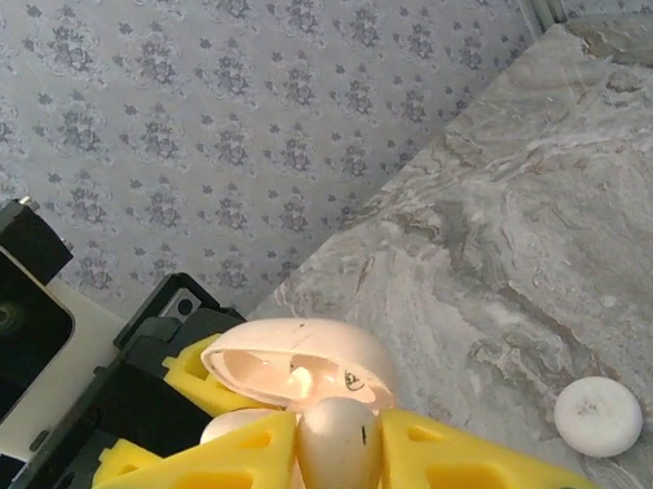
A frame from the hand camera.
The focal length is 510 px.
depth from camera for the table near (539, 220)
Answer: ~46 cm
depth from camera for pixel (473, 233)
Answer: ~51 cm
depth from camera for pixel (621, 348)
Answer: ~34 cm
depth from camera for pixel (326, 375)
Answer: ~11 cm
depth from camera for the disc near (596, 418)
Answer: ~30 cm
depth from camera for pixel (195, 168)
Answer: ~63 cm
